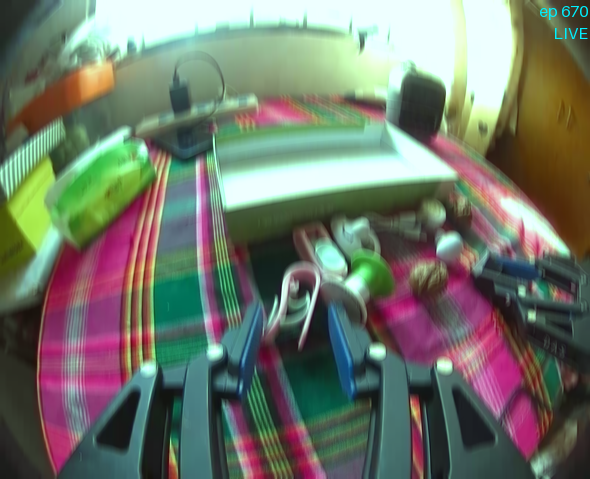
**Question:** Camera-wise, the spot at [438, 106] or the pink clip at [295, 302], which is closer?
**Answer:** the pink clip at [295, 302]

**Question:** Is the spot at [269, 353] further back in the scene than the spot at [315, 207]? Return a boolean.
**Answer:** false

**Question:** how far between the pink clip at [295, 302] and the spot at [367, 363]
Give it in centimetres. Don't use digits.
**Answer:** seven centimetres

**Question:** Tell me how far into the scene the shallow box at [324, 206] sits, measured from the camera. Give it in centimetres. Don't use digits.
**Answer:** seventeen centimetres

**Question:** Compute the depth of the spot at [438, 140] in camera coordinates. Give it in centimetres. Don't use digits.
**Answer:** thirty-seven centimetres

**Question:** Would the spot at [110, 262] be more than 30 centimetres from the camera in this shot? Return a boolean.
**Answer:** false

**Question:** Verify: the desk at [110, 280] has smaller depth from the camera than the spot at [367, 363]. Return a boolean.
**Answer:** false

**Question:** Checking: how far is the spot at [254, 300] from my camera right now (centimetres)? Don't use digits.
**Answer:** fourteen centimetres

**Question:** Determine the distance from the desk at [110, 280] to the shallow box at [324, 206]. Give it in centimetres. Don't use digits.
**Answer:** eighteen centimetres

